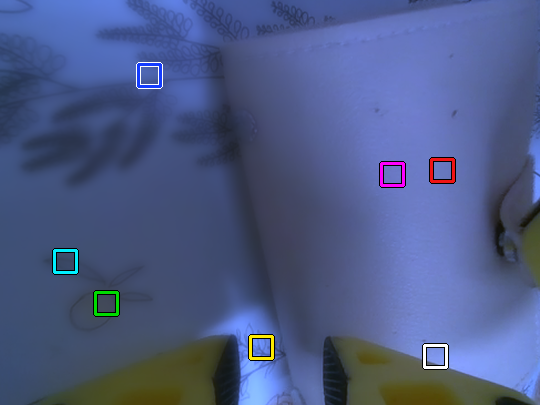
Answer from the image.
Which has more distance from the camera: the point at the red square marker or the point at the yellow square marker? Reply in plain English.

The point at the yellow square marker.

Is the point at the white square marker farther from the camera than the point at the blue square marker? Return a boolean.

True

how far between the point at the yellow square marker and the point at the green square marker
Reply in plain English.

It's about 0.044m.

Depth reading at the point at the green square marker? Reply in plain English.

The point at the green square marker sits about 0.084m away.

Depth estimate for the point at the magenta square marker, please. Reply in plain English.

Approximately 0.081m.

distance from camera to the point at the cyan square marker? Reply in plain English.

About 0.078m from the camera.

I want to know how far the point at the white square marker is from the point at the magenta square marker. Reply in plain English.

The distance is about 0.048m.

